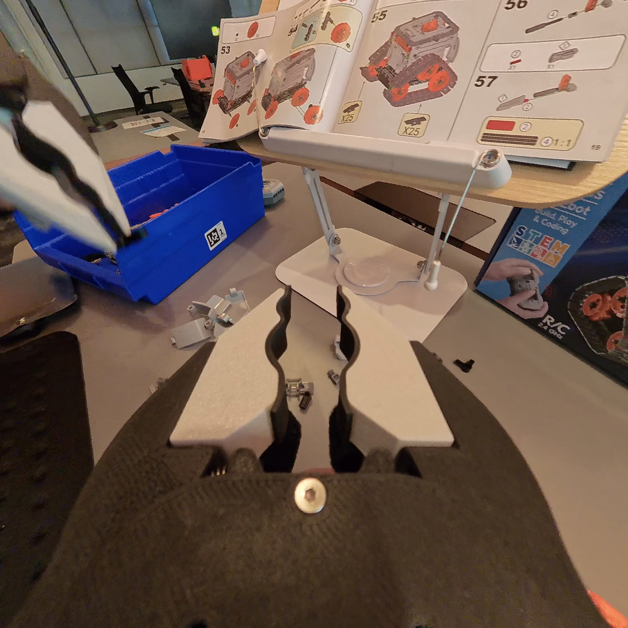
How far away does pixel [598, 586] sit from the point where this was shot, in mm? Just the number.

161

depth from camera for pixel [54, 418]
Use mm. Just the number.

238

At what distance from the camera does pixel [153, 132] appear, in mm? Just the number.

1800

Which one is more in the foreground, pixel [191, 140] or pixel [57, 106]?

pixel [57, 106]

